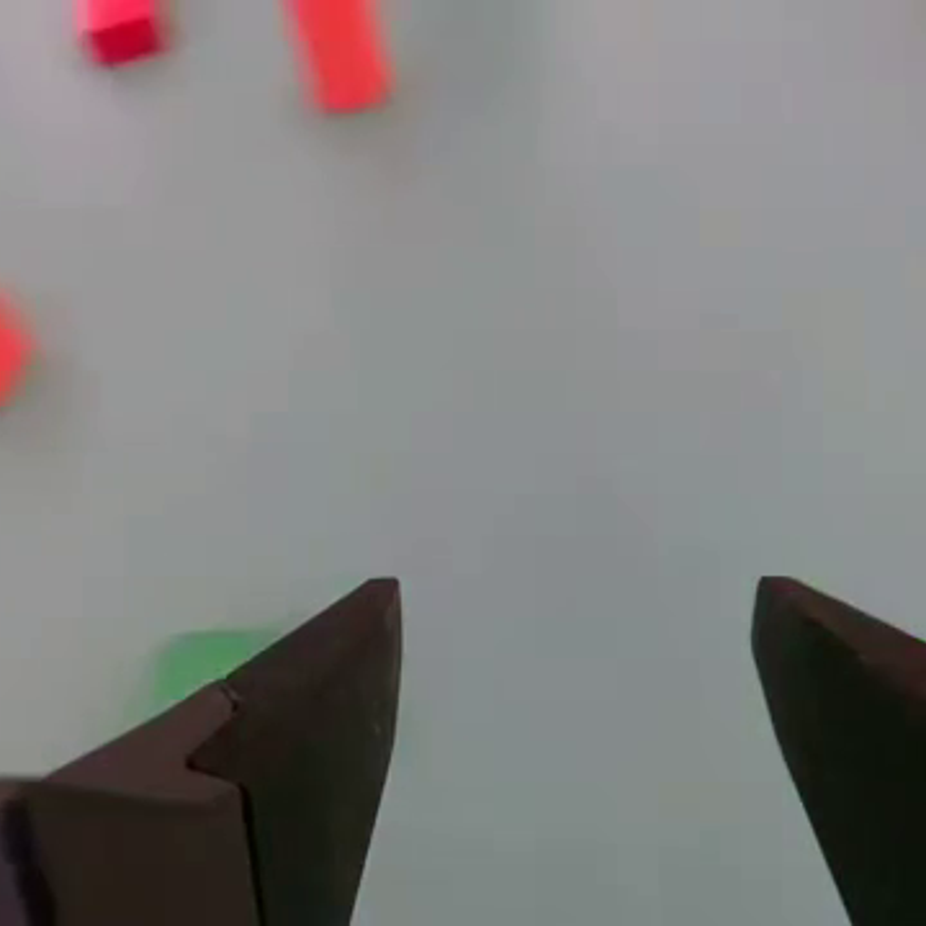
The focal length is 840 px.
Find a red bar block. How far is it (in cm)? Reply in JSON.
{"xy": [343, 42], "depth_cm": 28.1}
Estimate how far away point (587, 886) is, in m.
0.156
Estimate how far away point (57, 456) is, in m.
0.226
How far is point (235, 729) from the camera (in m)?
0.065
